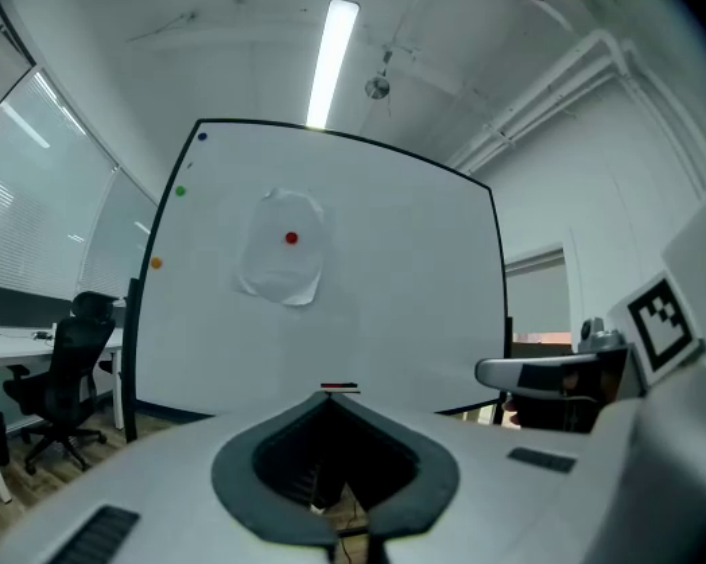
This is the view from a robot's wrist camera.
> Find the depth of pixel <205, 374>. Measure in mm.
Close to 369 mm.
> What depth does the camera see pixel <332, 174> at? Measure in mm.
572 mm, roughly.
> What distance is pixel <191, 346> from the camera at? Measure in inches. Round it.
Its depth is about 15 in.
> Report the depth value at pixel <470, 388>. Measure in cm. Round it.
I'd say 60 cm.
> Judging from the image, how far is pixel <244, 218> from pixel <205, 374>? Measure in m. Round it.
About 0.40 m.
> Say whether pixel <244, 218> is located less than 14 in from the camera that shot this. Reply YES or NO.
NO
